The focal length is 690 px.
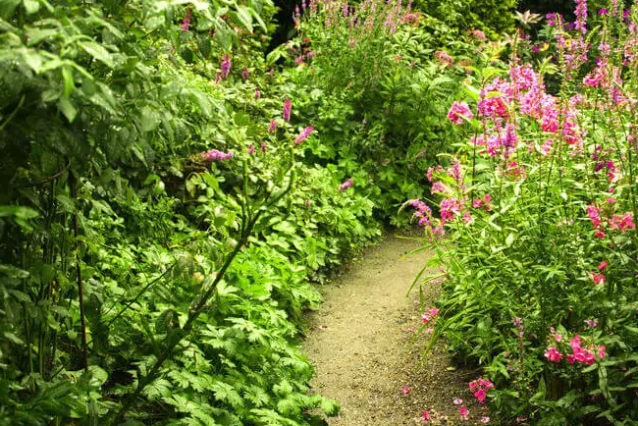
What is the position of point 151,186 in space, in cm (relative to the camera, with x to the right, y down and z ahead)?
(-93, -15, 396)

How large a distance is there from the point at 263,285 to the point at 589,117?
192 cm

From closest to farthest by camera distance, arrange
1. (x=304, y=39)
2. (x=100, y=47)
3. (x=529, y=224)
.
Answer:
(x=100, y=47) < (x=529, y=224) < (x=304, y=39)

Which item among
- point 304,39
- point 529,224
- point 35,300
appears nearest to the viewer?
point 35,300

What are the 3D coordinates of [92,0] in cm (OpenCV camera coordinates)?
(-69, -65, 215)

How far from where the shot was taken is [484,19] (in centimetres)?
831

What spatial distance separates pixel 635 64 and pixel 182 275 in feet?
6.75

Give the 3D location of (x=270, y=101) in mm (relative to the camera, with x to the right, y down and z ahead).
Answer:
(-367, -854, 5298)

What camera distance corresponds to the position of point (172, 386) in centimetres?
290

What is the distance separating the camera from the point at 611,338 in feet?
8.25

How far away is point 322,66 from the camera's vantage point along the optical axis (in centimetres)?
630

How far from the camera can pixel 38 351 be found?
2.44 meters

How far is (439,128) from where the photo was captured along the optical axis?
6212 millimetres

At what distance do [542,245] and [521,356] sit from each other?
494 millimetres

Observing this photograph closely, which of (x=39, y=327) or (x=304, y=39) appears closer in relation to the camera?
(x=39, y=327)

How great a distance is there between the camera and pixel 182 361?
3.09m

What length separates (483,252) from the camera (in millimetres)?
3498

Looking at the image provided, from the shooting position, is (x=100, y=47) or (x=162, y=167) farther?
(x=162, y=167)

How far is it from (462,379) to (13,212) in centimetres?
268

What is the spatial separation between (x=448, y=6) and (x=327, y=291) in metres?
4.22

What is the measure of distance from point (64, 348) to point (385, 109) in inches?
152

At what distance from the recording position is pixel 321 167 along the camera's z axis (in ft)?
18.6

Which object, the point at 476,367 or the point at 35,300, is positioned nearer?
the point at 35,300
